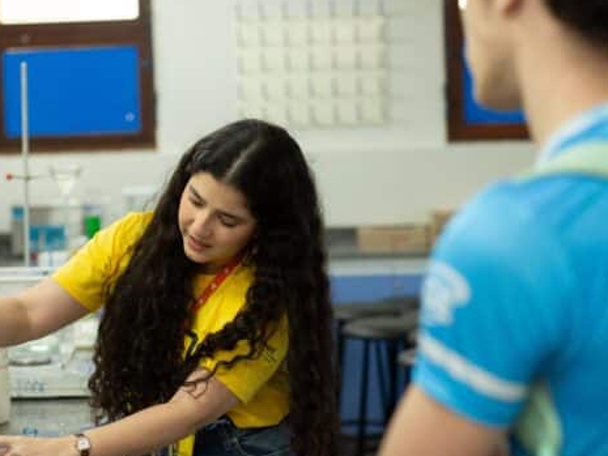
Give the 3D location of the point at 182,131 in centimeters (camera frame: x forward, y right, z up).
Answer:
(523, -57, 46)

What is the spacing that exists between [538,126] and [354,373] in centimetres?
407

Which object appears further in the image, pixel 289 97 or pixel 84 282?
pixel 289 97

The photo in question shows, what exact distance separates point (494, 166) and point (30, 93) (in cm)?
221

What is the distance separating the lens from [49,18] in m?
5.23

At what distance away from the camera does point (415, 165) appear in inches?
205

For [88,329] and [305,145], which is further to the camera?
[305,145]

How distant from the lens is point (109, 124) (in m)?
5.25

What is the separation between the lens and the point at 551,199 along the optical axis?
89 cm

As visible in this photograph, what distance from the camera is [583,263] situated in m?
0.88

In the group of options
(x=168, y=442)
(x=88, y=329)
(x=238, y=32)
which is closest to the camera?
(x=168, y=442)

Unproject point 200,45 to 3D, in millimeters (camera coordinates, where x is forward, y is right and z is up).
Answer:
(5195, -482, 853)

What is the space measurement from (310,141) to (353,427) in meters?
1.34

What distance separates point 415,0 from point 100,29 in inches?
57.8

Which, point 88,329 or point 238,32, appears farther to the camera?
point 238,32

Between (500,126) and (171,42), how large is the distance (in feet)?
5.18

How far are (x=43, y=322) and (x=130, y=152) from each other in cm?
326

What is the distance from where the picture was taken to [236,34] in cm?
518

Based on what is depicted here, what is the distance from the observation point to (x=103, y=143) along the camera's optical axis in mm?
5233

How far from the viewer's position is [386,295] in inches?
196

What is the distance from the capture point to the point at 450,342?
887mm

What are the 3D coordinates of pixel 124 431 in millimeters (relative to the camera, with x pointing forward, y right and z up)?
(1734, -283, -322)

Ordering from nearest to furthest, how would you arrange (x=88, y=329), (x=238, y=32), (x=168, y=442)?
(x=168, y=442), (x=88, y=329), (x=238, y=32)
